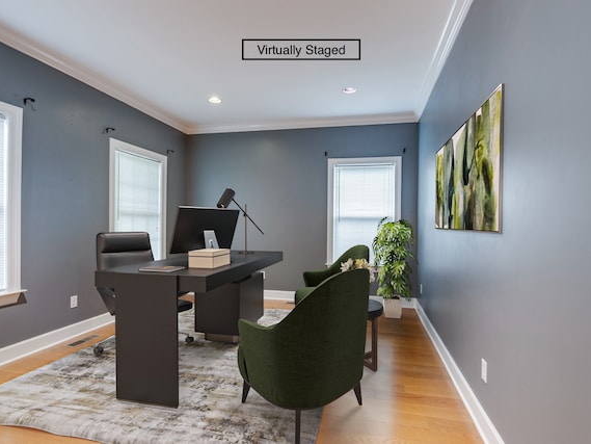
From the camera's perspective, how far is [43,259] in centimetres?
299

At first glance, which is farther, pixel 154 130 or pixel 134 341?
pixel 154 130

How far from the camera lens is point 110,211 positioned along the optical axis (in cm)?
371

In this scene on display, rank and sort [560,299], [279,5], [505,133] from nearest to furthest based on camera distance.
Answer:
[560,299]
[505,133]
[279,5]

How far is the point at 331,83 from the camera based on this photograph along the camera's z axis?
3.49 metres

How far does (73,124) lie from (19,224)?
1115mm

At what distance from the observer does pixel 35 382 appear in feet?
7.59

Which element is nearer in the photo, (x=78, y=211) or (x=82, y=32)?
(x=82, y=32)

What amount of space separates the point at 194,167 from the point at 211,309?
289cm

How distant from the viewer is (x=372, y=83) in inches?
137

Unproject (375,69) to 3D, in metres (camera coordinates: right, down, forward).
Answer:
(0.76, -1.46, 3.17)

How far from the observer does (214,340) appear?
3131 mm

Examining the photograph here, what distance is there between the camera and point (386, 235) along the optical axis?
4057 millimetres

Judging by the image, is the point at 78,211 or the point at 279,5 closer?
the point at 279,5

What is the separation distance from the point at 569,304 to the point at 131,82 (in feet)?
13.2

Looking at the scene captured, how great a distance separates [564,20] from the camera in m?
1.10

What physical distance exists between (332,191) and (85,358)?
3408 millimetres

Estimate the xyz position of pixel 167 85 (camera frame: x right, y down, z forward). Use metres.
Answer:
(-1.39, -1.49, 3.63)

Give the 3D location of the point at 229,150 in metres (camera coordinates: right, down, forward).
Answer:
(-1.02, -1.10, 5.10)

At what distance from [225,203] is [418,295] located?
2.89 metres

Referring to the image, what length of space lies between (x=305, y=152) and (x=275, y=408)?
3552mm

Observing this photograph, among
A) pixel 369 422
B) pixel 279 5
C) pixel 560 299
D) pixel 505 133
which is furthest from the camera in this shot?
pixel 279 5

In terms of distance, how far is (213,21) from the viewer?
8.03 ft
